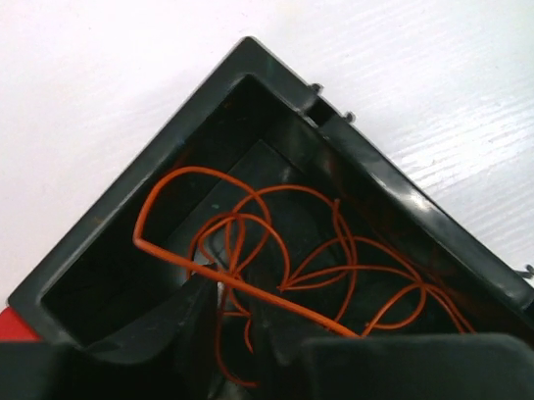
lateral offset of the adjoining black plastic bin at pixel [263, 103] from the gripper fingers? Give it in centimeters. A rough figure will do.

1 centimeter right.

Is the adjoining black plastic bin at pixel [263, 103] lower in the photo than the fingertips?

No.

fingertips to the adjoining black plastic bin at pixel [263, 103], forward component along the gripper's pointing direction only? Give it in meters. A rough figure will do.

0.04 meters.

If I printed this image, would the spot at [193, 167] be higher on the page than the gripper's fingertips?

Yes.

